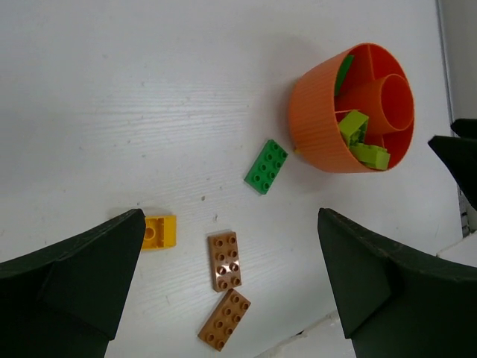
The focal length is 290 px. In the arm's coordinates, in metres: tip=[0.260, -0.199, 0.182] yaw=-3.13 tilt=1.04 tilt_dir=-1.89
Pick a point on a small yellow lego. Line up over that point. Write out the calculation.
Small yellow lego: at (159, 235)
Where the gripper would land: (153, 209)
Offset right in the picture: about 0.003 m
Offset up in the picture: about -0.025 m
Picture right, in the arm's axes = (cos(yaw), sin(yaw)) = (cos(-3.13), sin(-3.13)) = (-1.000, -0.012)
Picture up, in the arm's axes = (-sin(yaw), cos(yaw)) = (0.012, -1.000)
Move = offset right * picture right + offset up * picture up = 0.003 * (-1.000, -0.012) + (-0.025) * (0.012, -1.000) = (-0.003, 0.025) m
New position = tip + move = (0.260, -0.199) + (-0.003, 0.025) = (0.257, -0.174) m
Distance to move = sqrt((-0.003)^2 + 0.025^2) = 0.025 m
Already lined up (within 0.02 m)? 0.025 >= 0.02, so no
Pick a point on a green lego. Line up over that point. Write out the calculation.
Green lego: at (261, 177)
Where the gripper would land: (153, 209)
Offset right in the picture: about 0.126 m
Offset up in the picture: about 0.038 m
Picture right, in the arm's axes = (cos(yaw), sin(yaw)) = (cos(-3.13), sin(-3.13)) = (-1.000, -0.012)
Picture up, in the arm's axes = (-sin(yaw), cos(yaw)) = (0.012, -1.000)
Move = offset right * picture right + offset up * picture up = 0.126 * (-1.000, -0.012) + 0.038 * (0.012, -1.000) = (-0.126, -0.040) m
New position = tip + move = (0.260, -0.199) + (-0.126, -0.040) = (0.134, -0.239) m
Distance to move = sqrt((-0.126)^2 + (-0.040)^2) = 0.132 m
Already lined up (within 0.02 m)? 0.132 >= 0.02, so no
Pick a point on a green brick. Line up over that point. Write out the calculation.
Green brick: at (375, 156)
Where the gripper would land: (153, 209)
Offset right in the picture: about 0.202 m
Offset up in the picture: about 0.053 m
Picture right, in the arm's axes = (cos(yaw), sin(yaw)) = (cos(-3.13), sin(-3.13)) = (-1.000, -0.012)
Picture up, in the arm's axes = (-sin(yaw), cos(yaw)) = (0.012, -1.000)
Move = offset right * picture right + offset up * picture up = 0.202 * (-1.000, -0.012) + 0.053 * (0.012, -1.000) = (-0.201, -0.055) m
New position = tip + move = (0.260, -0.199) + (-0.201, -0.055) = (0.059, -0.254) m
Distance to move = sqrt((-0.201)^2 + (-0.055)^2) = 0.208 m
Already lined up (within 0.02 m)? 0.208 >= 0.02, so no
